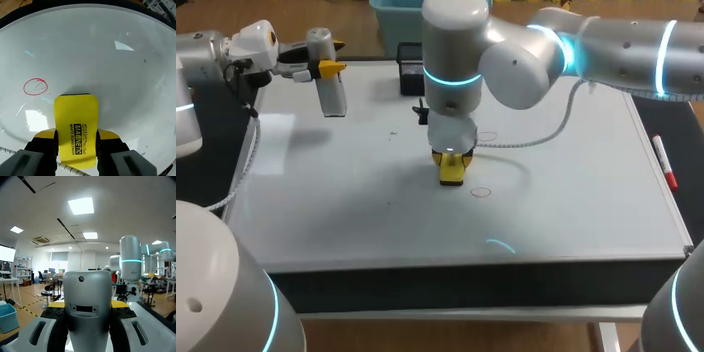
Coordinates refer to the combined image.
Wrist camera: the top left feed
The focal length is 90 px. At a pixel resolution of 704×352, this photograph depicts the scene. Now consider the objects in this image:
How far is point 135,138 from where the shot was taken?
133 millimetres

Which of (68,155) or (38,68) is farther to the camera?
(38,68)

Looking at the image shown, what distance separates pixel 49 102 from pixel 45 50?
78 millimetres

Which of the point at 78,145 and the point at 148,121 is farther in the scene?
the point at 148,121

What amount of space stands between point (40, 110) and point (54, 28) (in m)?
0.134

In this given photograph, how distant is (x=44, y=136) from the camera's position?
0.073m

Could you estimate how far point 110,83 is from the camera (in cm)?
12.9

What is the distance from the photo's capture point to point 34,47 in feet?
0.385

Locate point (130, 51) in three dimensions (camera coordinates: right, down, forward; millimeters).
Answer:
(75, -62, 135)

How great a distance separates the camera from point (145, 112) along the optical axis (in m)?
0.136

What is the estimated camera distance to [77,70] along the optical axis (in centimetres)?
12.4

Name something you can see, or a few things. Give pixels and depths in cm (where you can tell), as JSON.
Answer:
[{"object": "red ring", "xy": [36, 87]}, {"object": "yellow eraser", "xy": [75, 111], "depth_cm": 9.0}]

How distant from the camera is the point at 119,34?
13.4 centimetres

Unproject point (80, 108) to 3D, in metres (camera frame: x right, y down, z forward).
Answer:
(-0.007, 0.021, 0.091)

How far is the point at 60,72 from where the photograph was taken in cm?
12.1

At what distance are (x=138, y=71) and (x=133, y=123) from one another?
86 millimetres

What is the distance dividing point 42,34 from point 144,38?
19.2 cm

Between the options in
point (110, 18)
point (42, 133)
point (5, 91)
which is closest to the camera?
point (42, 133)
